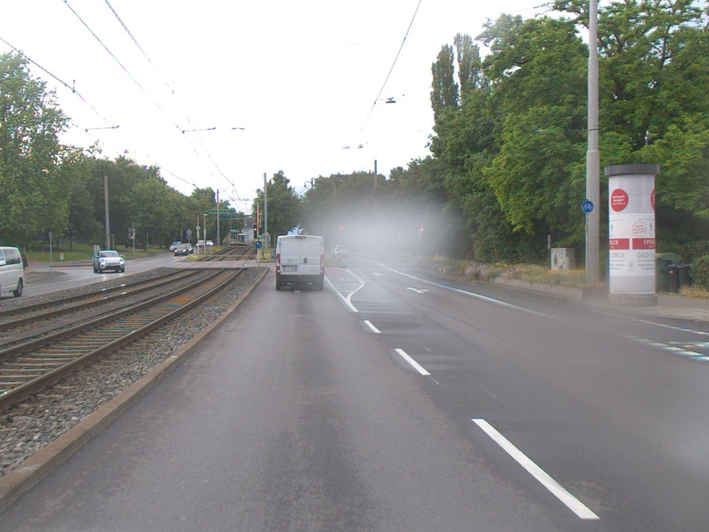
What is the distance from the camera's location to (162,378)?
1030cm

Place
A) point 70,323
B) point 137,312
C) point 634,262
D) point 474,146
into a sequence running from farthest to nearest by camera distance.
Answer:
point 474,146, point 634,262, point 137,312, point 70,323

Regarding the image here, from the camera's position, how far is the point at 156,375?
10382 mm

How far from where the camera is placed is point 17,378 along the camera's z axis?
38.4 ft

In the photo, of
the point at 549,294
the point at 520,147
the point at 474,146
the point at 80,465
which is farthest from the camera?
the point at 474,146

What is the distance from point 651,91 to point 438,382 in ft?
109

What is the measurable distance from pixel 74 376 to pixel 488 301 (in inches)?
746

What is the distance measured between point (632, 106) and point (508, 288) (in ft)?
37.2

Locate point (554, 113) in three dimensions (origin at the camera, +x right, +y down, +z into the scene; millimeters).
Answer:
(9756, -7102, 40777)

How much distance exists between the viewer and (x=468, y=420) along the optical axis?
27.1ft

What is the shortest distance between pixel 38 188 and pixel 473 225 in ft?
109

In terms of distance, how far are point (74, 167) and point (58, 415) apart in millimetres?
60297

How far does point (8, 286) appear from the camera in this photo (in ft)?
101

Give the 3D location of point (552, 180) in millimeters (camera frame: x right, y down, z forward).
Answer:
(9688, -3978, 40989)

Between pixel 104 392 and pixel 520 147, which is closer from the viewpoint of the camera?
pixel 104 392

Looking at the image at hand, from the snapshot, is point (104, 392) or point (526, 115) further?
point (526, 115)

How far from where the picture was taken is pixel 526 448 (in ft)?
23.5

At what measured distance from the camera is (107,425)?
7.47 meters

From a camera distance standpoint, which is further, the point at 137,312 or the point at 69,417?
the point at 137,312

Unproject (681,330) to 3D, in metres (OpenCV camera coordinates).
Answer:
(7.17, 1.35, 18.45)

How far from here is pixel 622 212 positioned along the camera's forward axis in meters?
26.2

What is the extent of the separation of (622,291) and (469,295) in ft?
21.2

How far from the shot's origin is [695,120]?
3768 cm
